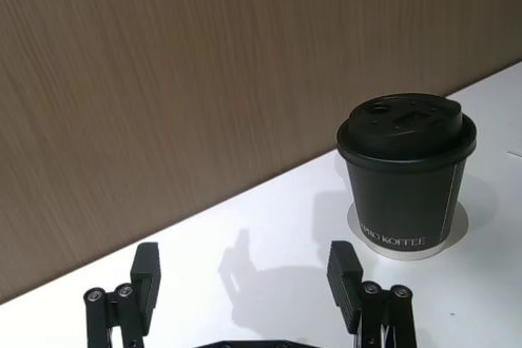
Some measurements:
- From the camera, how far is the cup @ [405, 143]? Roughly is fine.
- 25 cm
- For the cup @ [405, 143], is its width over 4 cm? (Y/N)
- Y
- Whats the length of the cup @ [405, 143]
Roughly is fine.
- 12 cm
